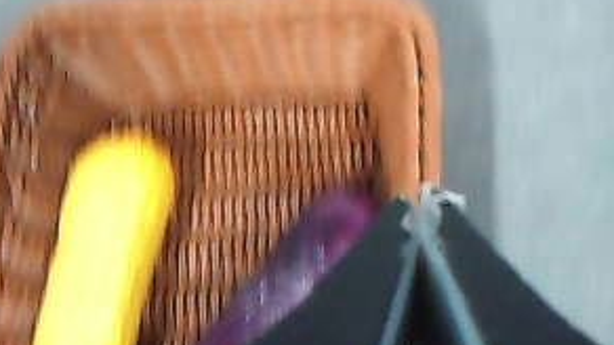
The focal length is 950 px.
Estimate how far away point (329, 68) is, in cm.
44.4
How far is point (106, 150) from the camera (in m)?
0.401
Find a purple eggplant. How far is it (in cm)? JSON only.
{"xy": [337, 217], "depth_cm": 38.6}
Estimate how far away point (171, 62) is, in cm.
43.9
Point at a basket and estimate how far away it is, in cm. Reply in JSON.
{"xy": [291, 91], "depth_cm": 45.1}
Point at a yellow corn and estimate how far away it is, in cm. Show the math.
Position in the image: (123, 179)
Edges: (54, 257), (150, 281)
Size in pixels = sqrt((150 - 54)^2 + (281 - 257)^2) = 99 px
Actual size ≈ 3.9 cm
Depth = focal length * actual size / size in pixels = 950 * 3.9 / 99 = 37.4 cm
